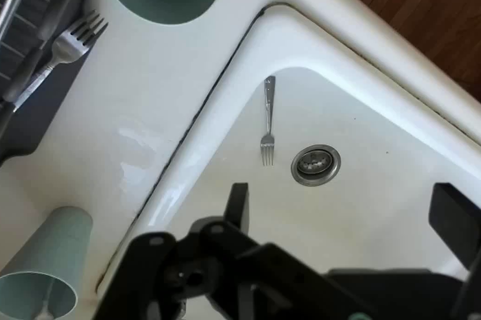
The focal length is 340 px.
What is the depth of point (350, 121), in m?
0.697
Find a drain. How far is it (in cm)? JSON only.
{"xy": [316, 161], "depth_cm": 74.6}
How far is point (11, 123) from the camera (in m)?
0.382
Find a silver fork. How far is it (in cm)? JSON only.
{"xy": [267, 141], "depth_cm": 68.9}
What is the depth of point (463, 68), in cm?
160.5
